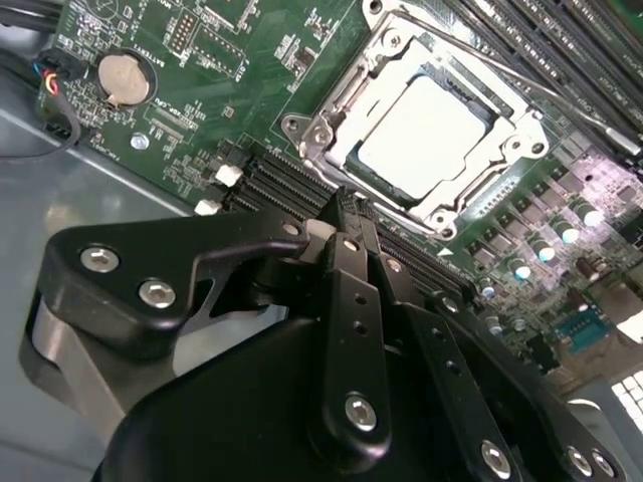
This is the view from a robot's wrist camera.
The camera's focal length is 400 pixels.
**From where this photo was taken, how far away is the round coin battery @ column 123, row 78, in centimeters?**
Approx. 15.8 centimeters.

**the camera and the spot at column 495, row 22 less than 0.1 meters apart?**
No.

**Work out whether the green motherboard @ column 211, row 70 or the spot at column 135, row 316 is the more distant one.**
The green motherboard @ column 211, row 70.

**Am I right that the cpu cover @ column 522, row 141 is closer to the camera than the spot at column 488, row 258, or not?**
Yes.

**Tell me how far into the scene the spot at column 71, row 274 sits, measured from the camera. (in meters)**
Approx. 0.065 meters.

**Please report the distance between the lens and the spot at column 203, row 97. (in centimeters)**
Approx. 16.8 centimeters.

